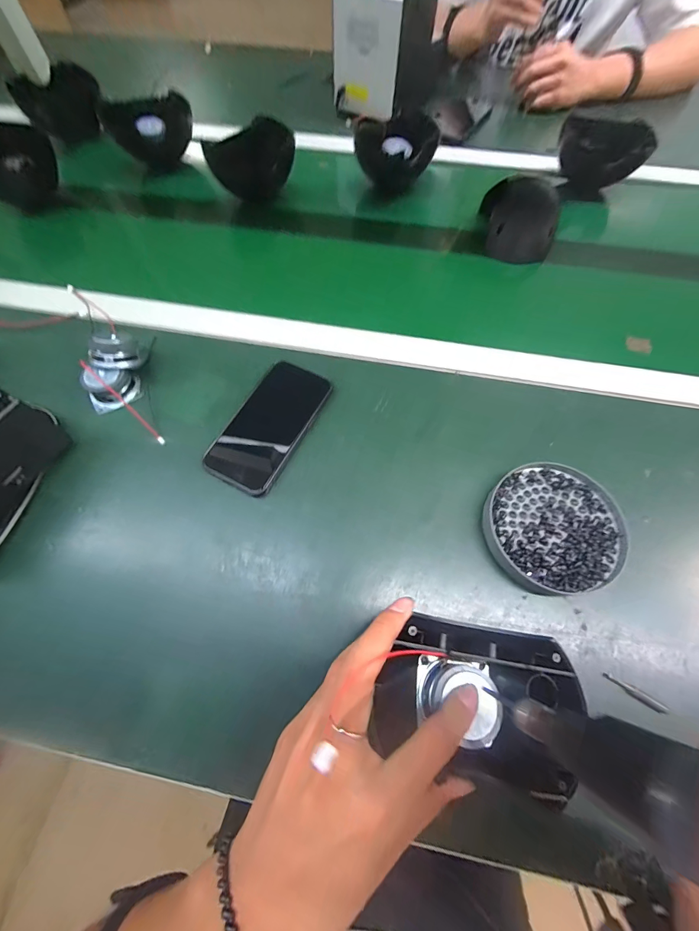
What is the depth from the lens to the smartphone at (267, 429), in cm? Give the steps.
Opposite edges: (303, 368), (229, 484)
True size across the line of sight ≈ 14.0 cm
Apparent size = √((303 - 229)² + (484 - 368)²) = 138 px
Focal length ≈ 350 px
Depth = focal length × true size / apparent size = 350 × 14.0 / 138 = 35.5 cm
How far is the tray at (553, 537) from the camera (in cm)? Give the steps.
Opposite edges: (481, 528), (625, 528)
True size across the line of sight ≈ 12.7 cm
Apparent size = 625 - 481 = 144 px
Depth = focal length × true size / apparent size = 350 × 12.7 / 144 = 30.9 cm
